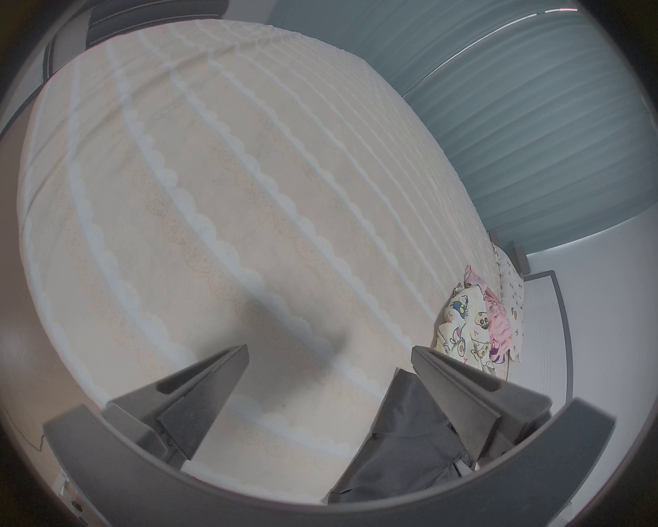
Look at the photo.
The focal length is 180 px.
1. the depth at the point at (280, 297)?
14cm.
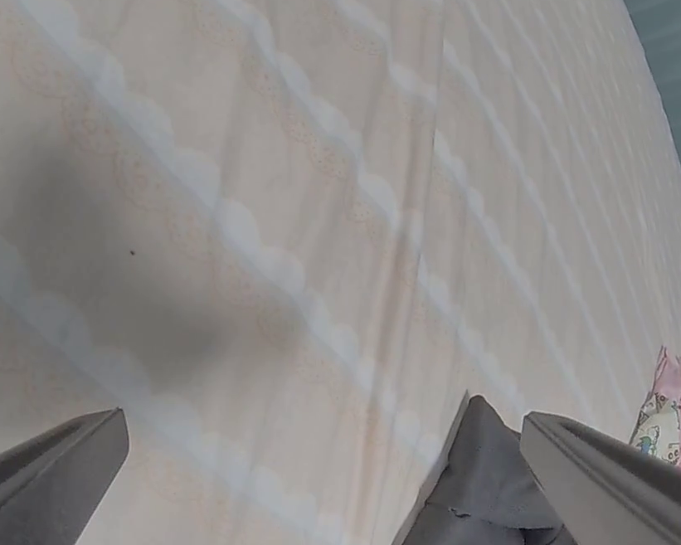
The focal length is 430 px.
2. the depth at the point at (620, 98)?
64cm.
